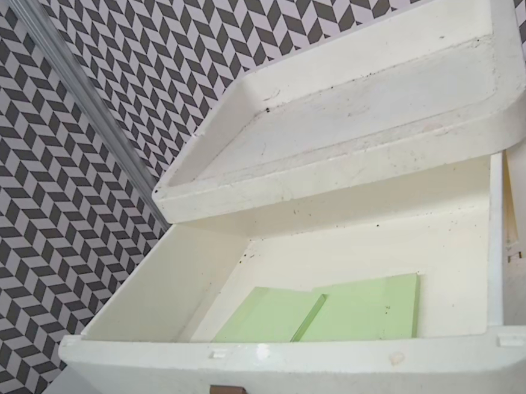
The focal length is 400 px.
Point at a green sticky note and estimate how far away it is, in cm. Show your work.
Position in the image: (371, 308)
Edge pixels: (320, 309), (417, 305)
Span in the image = √((417 - 320)² + (309 - 305)²) = 97 px
Real span ≈ 6.5 cm
Distance = focal length · real span / span in the image = 400 · 6.5 / 97 = 26.8 cm
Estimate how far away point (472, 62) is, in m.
0.300
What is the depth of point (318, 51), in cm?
38.7
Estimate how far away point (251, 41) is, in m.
0.589
